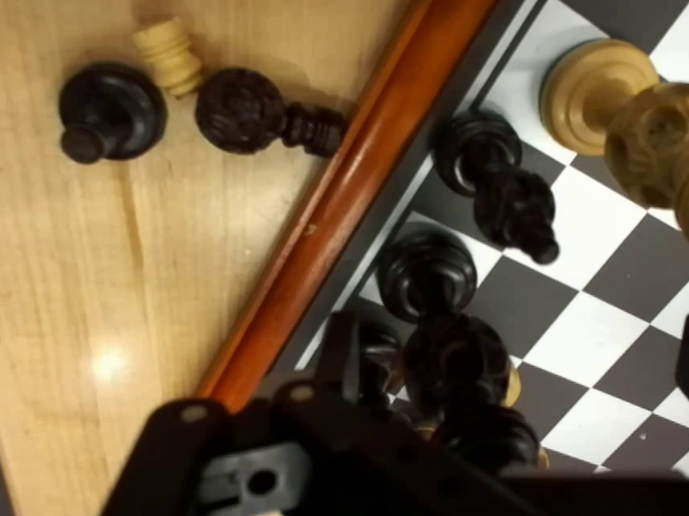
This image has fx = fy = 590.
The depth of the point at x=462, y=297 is 20.8 centimetres.
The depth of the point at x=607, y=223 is 21.0 centimetres.
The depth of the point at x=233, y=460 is 10.9 centimetres.
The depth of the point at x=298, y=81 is 20.1 centimetres.
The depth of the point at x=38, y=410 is 27.2 centimetres.
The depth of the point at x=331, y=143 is 19.6 centimetres.
